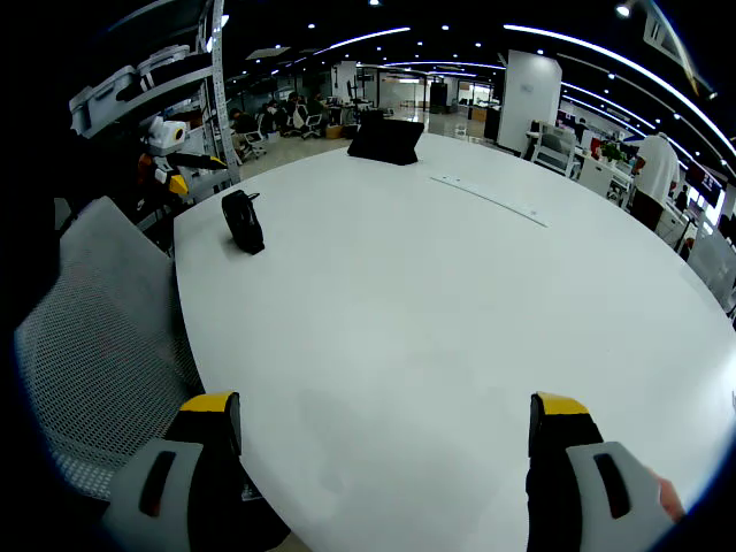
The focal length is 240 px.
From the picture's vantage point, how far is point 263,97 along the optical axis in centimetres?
404.2

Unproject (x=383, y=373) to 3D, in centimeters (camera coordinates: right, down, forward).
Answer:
(0.6, 8.2, 21.1)

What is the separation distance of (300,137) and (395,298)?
17.446 ft

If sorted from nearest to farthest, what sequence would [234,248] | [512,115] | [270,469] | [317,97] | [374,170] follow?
[270,469], [234,248], [374,170], [512,115], [317,97]

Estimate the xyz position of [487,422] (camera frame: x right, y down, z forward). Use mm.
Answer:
(95, 121, 170)

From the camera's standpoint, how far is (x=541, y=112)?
9.998ft

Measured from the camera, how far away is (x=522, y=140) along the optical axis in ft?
11.907

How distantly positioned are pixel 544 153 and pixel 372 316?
298.3cm

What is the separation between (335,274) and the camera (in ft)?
1.012

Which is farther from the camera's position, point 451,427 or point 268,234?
point 268,234

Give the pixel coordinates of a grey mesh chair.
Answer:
[93,346]

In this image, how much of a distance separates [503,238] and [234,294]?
16.54 inches

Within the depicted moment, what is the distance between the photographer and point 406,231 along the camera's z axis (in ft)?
1.238

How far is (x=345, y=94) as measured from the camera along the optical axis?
443.8 centimetres

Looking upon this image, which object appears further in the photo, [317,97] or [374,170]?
[317,97]

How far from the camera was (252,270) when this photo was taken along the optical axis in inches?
12.51

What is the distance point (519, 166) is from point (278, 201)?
0.832 meters

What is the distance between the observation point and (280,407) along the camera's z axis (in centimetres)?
18.4
